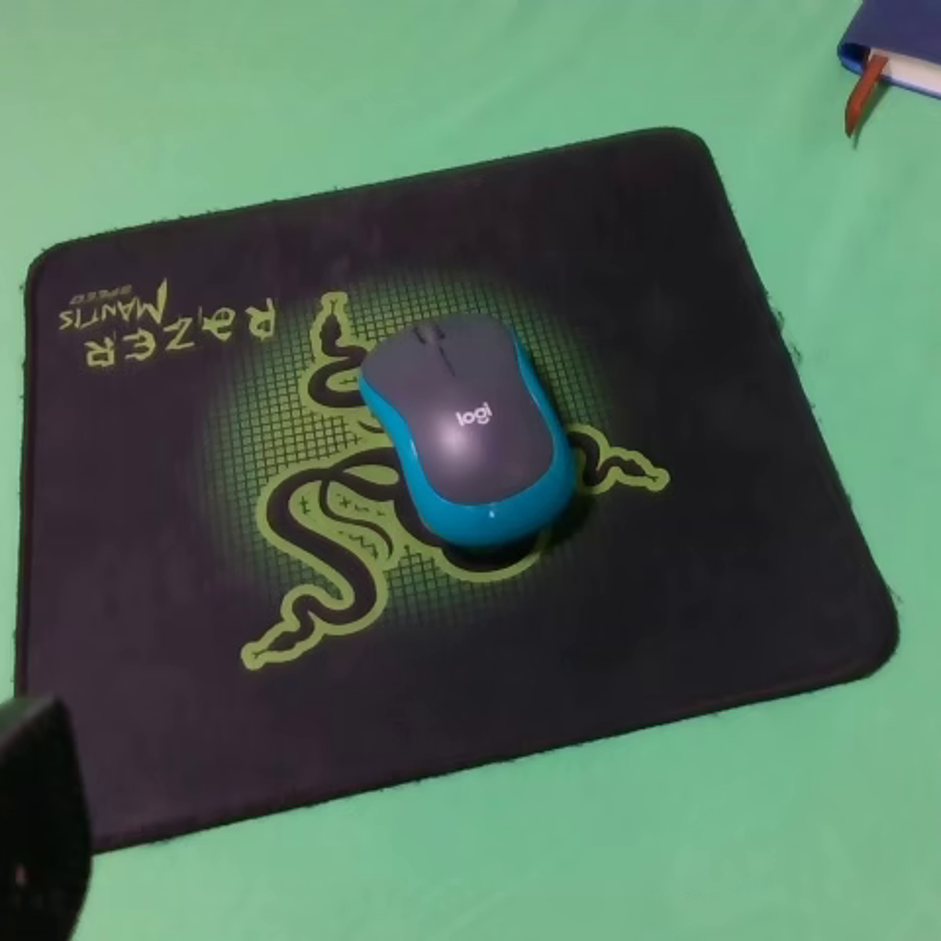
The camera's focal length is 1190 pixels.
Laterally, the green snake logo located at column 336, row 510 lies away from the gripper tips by 6.5 cm to the left.
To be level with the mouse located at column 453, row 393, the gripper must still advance 24.9 cm.
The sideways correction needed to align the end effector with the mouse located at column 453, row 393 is 2.5 cm to the left.
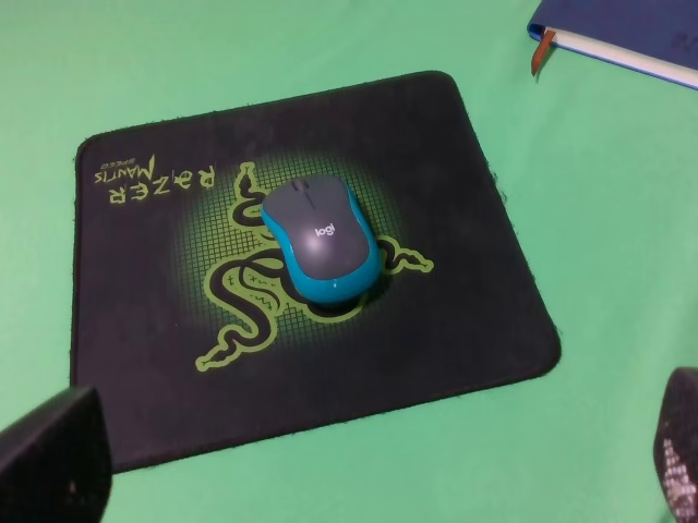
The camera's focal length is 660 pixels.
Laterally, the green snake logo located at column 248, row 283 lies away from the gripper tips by 6.5 cm to the left.
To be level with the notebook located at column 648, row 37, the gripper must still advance 37.7 cm.
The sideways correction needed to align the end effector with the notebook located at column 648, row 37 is 19.9 cm to the right.
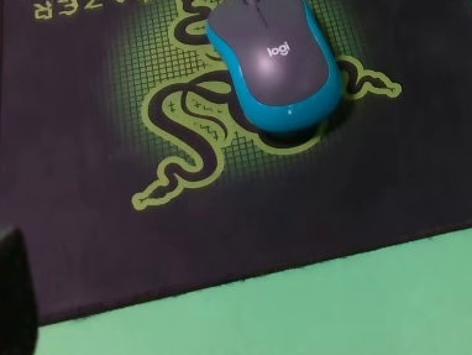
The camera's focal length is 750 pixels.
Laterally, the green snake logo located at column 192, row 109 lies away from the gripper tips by 6.5 cm to the left.
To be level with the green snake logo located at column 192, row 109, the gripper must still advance 25.4 cm.
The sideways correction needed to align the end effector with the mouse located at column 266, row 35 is 2.5 cm to the left.
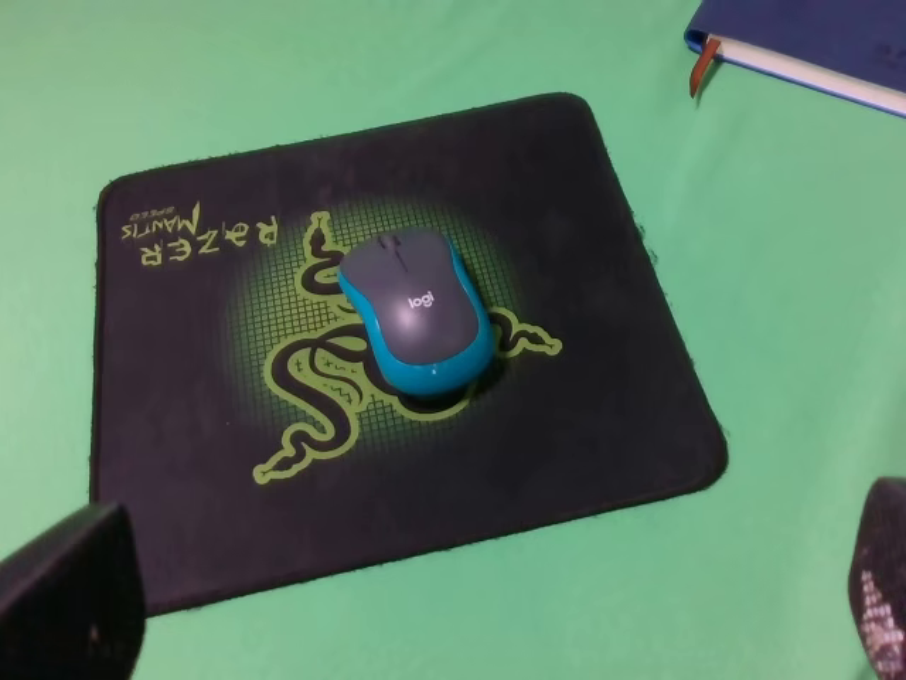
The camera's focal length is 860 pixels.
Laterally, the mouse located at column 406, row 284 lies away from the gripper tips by 2.5 cm to the left.
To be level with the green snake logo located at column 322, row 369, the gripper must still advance 25.4 cm.
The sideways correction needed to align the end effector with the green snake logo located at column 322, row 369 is 6.5 cm to the left.
